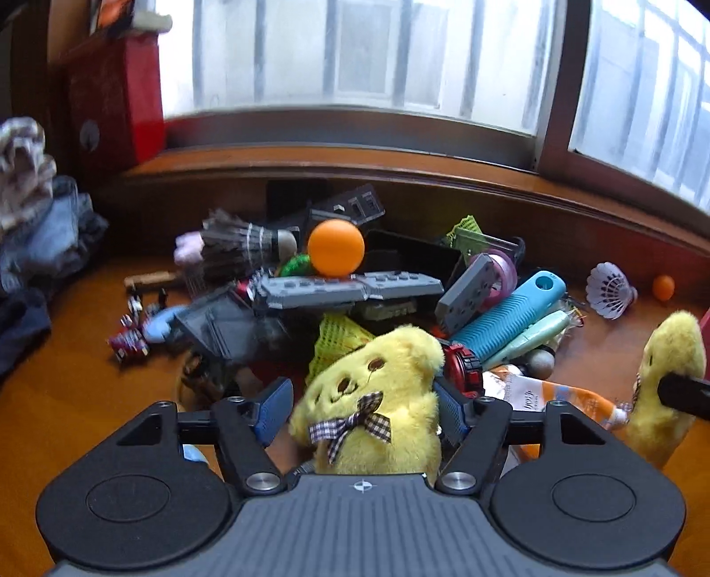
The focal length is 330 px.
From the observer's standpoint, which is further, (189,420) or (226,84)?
(226,84)

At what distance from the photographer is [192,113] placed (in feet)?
1.31

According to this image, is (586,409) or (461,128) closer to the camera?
(586,409)

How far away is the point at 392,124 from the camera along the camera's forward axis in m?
0.41

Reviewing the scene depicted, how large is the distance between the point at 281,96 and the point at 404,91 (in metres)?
0.21

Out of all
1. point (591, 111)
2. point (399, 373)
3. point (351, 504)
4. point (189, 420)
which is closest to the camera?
point (351, 504)

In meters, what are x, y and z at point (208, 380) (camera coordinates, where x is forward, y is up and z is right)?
(0.195, -0.049, -0.100)

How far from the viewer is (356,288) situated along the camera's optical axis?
212 mm

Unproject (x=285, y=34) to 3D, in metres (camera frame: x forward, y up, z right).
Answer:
(0.403, 0.446, -0.130)

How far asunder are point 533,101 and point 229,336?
598mm

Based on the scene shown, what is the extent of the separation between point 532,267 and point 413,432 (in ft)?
1.10

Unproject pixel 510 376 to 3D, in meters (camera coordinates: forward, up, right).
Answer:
(0.226, -0.053, 0.109)

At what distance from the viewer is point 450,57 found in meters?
0.42

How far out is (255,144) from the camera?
16.02 inches

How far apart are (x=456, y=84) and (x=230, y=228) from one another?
450 mm

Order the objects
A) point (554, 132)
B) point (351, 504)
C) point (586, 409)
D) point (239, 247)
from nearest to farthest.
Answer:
1. point (351, 504)
2. point (586, 409)
3. point (239, 247)
4. point (554, 132)

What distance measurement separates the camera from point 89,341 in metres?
0.24

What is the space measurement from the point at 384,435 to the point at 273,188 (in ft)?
0.89

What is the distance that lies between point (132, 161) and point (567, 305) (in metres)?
0.54

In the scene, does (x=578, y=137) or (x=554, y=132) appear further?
(x=578, y=137)

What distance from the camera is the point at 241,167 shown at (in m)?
0.33

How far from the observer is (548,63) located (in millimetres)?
317

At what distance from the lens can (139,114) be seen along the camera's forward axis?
31.7 centimetres
